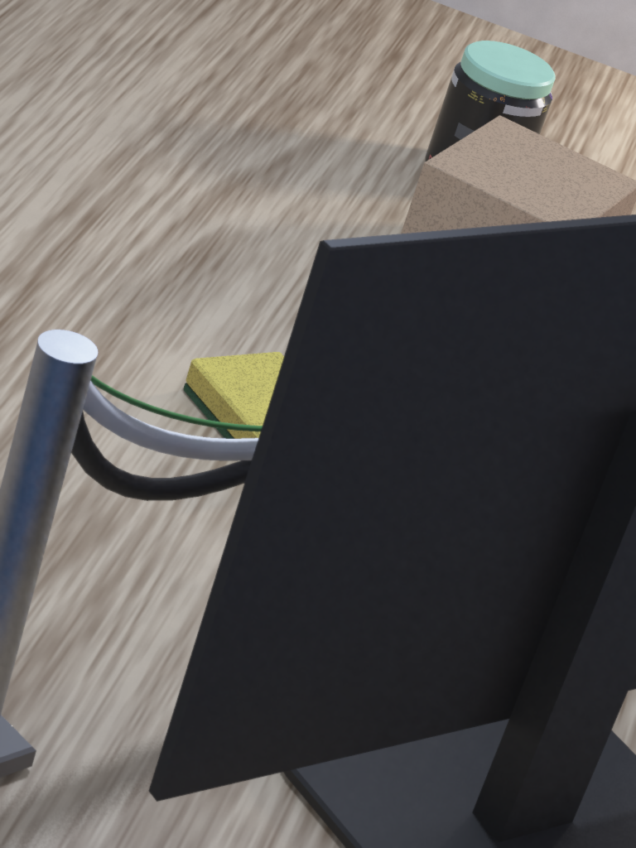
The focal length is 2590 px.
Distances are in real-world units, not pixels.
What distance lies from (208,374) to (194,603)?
0.740ft

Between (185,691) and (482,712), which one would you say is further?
(482,712)

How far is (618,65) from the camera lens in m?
2.466

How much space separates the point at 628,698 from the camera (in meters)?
1.591

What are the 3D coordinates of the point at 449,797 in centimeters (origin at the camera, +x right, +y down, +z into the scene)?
(7.3, 20.8, 144.4)

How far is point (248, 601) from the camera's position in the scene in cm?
121.9

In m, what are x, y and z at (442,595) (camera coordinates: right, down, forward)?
(0.063, 0.086, 1.305)

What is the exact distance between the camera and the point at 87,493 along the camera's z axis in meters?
1.618

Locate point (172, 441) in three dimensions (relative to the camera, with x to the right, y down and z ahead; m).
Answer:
(-0.075, 0.009, 1.344)

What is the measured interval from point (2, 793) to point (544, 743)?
0.289 metres

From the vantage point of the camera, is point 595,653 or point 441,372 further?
point 595,653

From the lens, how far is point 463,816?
143.3cm

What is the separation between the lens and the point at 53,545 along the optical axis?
1561 mm

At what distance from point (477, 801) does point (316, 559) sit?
0.265 meters

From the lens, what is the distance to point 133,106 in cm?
210.7

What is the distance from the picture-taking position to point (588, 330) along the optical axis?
1.246 meters

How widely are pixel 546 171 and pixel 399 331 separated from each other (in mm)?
830

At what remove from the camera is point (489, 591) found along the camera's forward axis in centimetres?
132.7

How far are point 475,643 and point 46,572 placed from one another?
12.16 inches

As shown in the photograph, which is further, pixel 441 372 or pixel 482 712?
pixel 482 712

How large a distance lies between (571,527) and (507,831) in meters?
0.192
